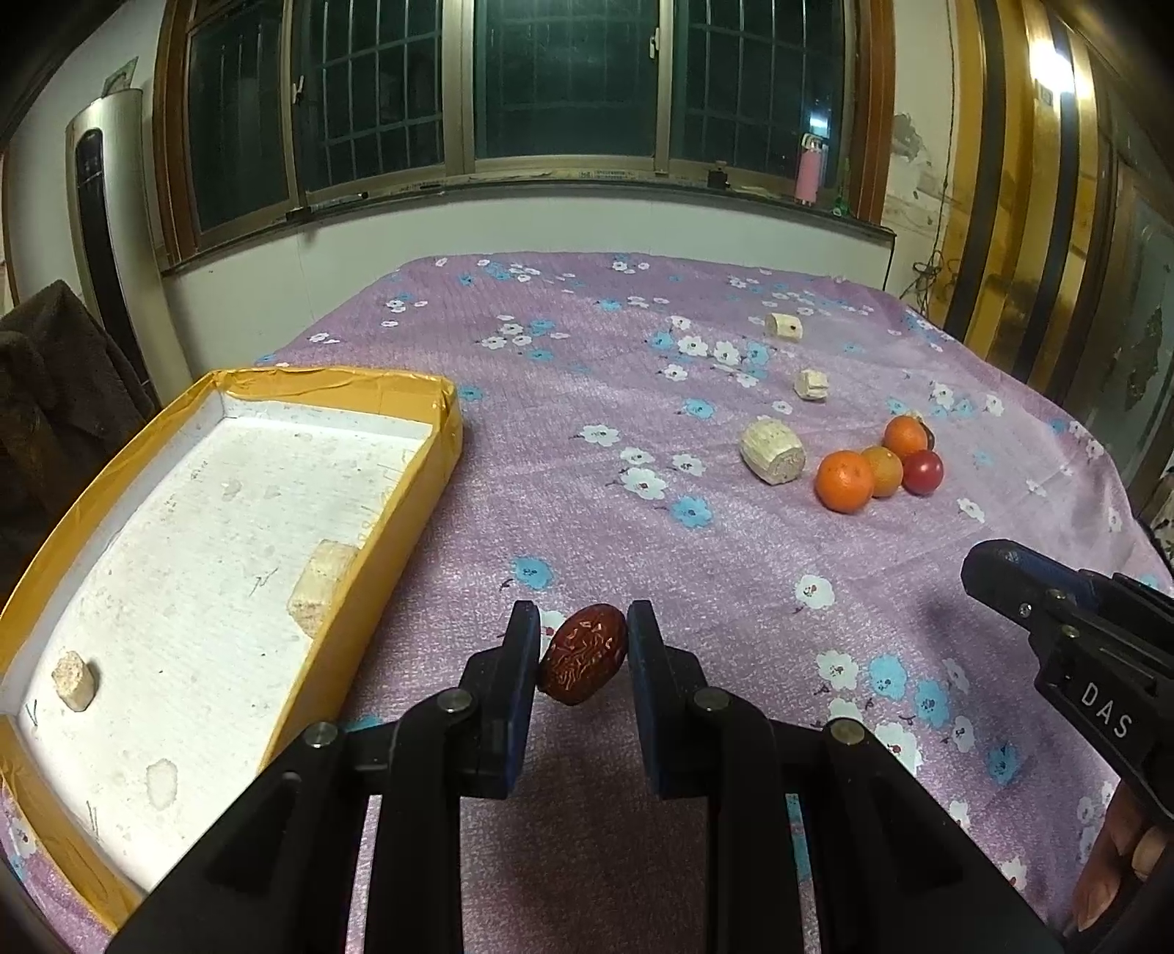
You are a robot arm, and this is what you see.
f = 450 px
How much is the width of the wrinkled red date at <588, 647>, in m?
0.018 meters
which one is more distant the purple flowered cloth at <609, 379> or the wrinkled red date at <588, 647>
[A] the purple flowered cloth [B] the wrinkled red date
[A]
